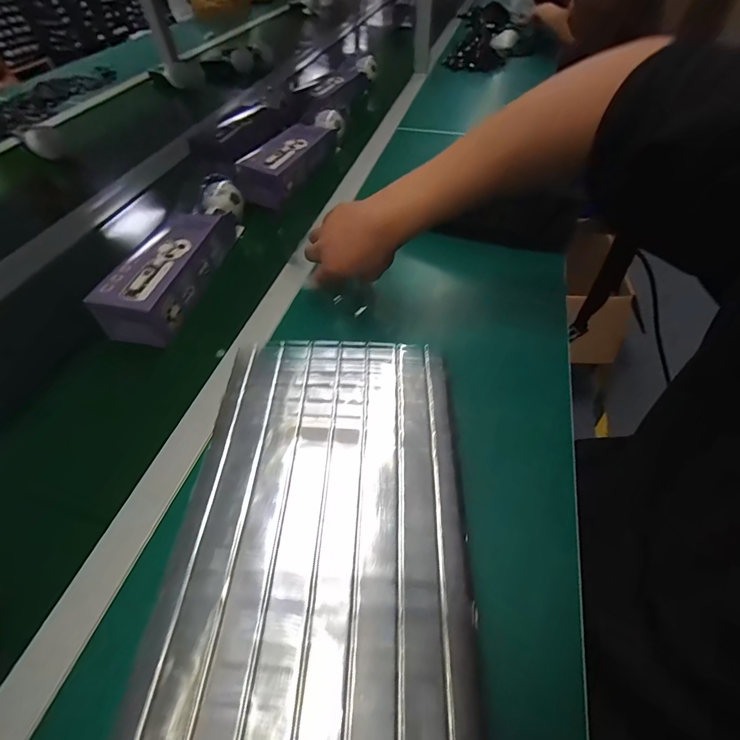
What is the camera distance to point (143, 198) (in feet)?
2.345

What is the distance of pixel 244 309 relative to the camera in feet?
2.076

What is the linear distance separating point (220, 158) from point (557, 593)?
29.90 inches

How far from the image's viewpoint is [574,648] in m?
0.269

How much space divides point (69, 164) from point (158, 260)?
22.59 inches

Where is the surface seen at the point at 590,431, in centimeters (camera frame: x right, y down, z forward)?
(65.7, 18.5, 111.5)

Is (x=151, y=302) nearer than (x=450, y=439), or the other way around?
(x=450, y=439)

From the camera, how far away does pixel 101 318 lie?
41.9 cm

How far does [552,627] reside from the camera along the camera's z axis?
278mm

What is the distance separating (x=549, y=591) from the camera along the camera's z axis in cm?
29.3

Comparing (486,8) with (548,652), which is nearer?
(548,652)

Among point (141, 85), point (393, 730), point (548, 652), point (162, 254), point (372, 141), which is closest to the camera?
point (393, 730)

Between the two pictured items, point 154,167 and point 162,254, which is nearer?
point 162,254

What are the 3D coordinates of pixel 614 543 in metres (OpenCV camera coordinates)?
(0.194, 0.137, 0.296)

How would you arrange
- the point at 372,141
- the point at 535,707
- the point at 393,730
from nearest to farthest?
1. the point at 393,730
2. the point at 535,707
3. the point at 372,141

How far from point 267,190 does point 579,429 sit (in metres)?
1.060

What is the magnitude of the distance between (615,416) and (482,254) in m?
0.861

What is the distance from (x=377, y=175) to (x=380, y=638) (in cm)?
99.2

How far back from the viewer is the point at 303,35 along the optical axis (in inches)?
64.56

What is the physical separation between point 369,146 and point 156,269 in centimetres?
103.4

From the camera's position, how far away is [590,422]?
112.7cm

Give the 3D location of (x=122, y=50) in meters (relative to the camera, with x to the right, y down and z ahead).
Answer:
(-0.723, -0.934, 1.092)

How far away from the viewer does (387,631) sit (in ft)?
0.661
